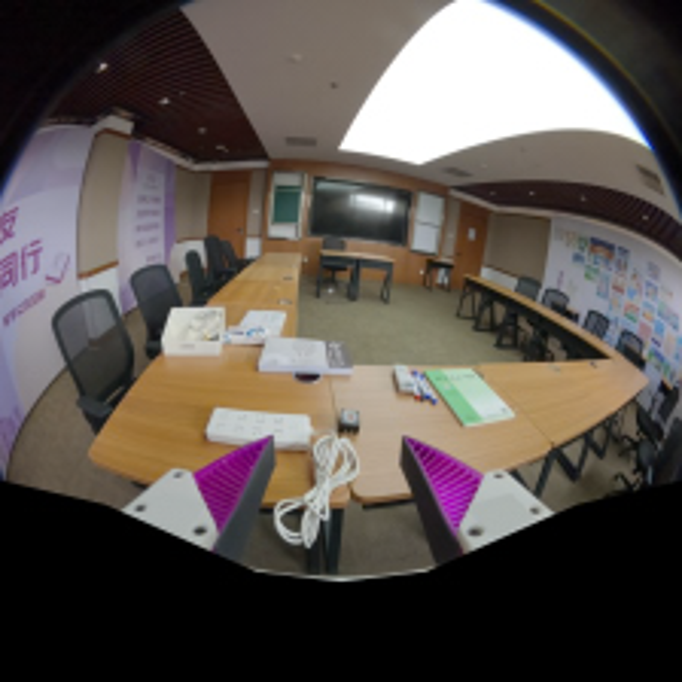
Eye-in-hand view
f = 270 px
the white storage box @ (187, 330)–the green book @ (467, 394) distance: 37.0 inches
